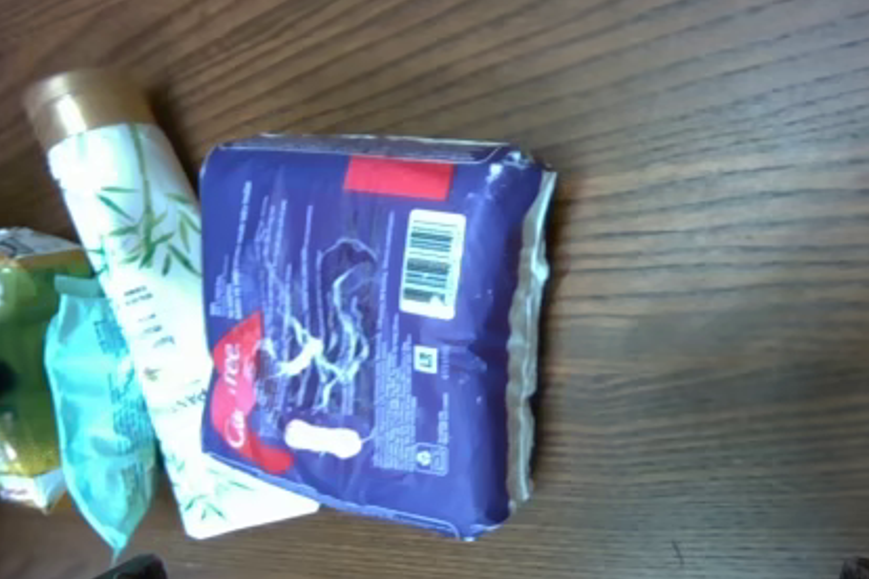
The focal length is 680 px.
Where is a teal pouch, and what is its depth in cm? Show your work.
Position in the image: (106, 431)
Edge pixels: (79, 281), (123, 545)
Span in pixels = sqrt((123 - 79)^2 + (545 - 281)^2) = 268 px
Real span ≈ 12.1 cm
Depth = focal length * real span / span in pixels = 680 * 12.1 / 268 = 30.7 cm
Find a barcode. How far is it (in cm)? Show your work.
Position in the image: (431, 271)
Edge pixels: (425, 315), (438, 213)
Span in pixels = sqrt((438 - 425)^2 + (315 - 213)^2) = 103 px
Real span ≈ 3.3 cm
Depth = focal length * real span / span in pixels = 680 * 3.3 / 103 = 21.8 cm
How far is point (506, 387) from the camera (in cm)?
23.7
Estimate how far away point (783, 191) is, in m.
0.23
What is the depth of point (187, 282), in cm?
29.9
